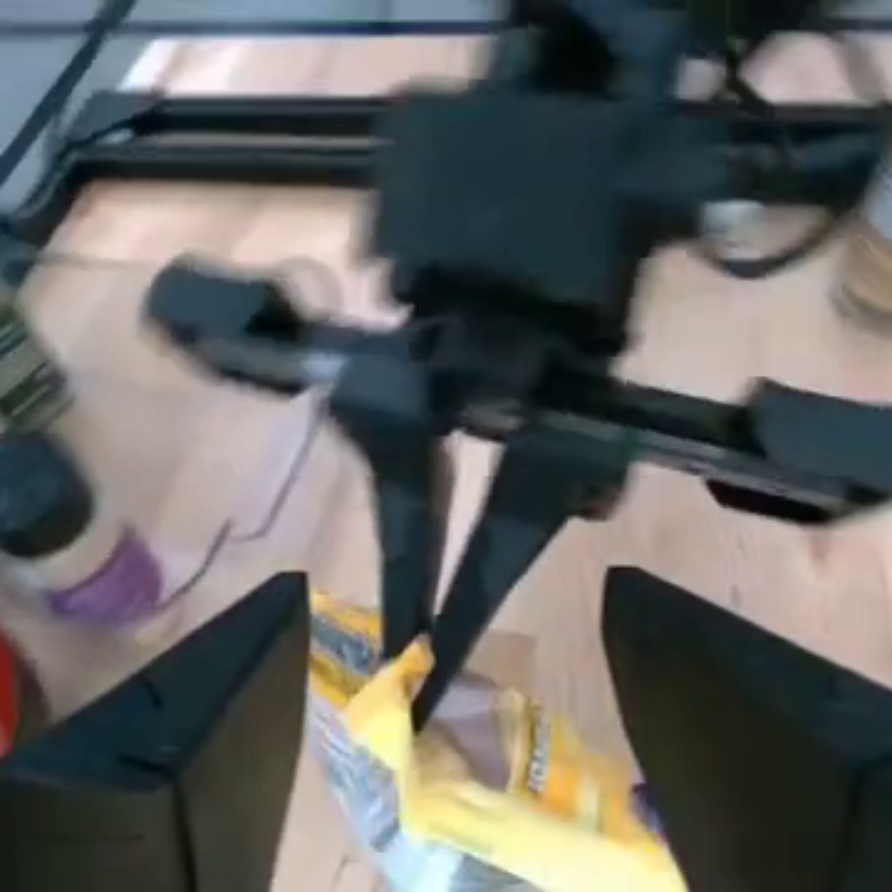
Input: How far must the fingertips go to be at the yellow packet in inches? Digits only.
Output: 3.8
